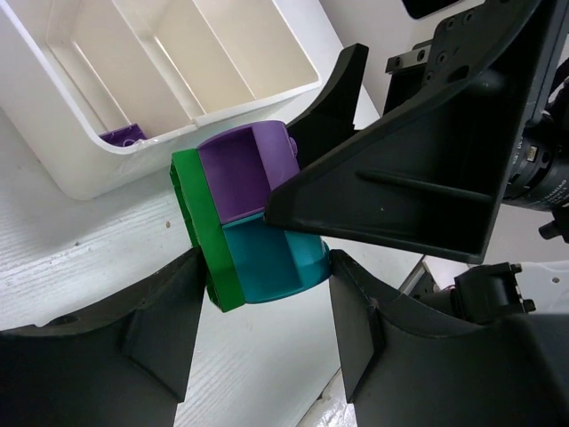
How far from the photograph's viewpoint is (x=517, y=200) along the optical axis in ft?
0.662

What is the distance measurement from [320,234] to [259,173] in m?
0.032

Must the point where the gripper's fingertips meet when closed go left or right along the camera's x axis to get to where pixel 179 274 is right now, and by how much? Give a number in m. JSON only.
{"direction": "left", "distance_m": 0.028}

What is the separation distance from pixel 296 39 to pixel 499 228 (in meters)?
0.574

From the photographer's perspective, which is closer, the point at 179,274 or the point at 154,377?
the point at 154,377

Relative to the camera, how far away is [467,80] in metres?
0.115

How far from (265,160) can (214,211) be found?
0.088ft

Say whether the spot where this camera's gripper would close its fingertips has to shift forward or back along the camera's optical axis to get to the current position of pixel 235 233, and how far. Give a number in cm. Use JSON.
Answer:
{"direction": "back", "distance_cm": 2.0}

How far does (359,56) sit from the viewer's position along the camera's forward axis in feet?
0.699

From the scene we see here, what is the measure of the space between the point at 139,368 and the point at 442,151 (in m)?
0.122

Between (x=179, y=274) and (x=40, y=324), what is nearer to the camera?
(x=179, y=274)

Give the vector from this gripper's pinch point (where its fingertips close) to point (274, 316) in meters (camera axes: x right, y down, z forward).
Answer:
(-0.006, 0.077, 0.181)

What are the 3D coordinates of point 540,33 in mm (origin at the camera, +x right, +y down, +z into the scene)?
(86, -62, 116)

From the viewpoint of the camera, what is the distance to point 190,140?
249mm

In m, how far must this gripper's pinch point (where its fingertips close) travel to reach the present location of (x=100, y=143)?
0.105

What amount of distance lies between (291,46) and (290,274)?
313 millimetres

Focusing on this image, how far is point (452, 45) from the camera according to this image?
0.484 ft

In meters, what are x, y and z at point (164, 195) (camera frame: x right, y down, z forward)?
(-0.103, -0.020, 0.296)

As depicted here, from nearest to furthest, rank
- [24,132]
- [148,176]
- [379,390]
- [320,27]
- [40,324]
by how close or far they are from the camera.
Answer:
[379,390]
[40,324]
[24,132]
[148,176]
[320,27]

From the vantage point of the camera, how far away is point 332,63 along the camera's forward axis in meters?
0.649

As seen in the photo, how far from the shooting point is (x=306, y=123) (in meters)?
0.207

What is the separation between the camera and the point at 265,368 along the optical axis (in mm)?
302

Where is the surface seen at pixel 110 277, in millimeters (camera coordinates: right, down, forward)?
(-123, 41, 241)

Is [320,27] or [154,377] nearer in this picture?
[154,377]

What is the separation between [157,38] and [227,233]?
300 mm

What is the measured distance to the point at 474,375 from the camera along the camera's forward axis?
0.046m

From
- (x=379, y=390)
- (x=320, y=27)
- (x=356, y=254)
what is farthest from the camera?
(x=320, y=27)
